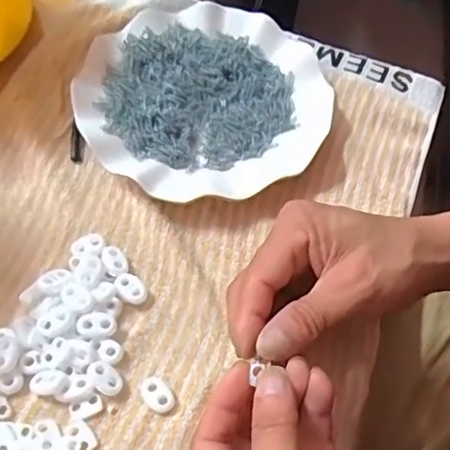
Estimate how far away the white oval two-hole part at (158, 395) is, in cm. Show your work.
Edge pixels: (143, 380), (171, 411)
True span ≈ 2.5 cm
Span in pixels = √((171 - 143)² + (411 - 380)²) = 42 px
Focal length ≈ 540 px
Distance = focal length · true span / span in pixels = 540 · 2.5 / 42 = 32.1 cm
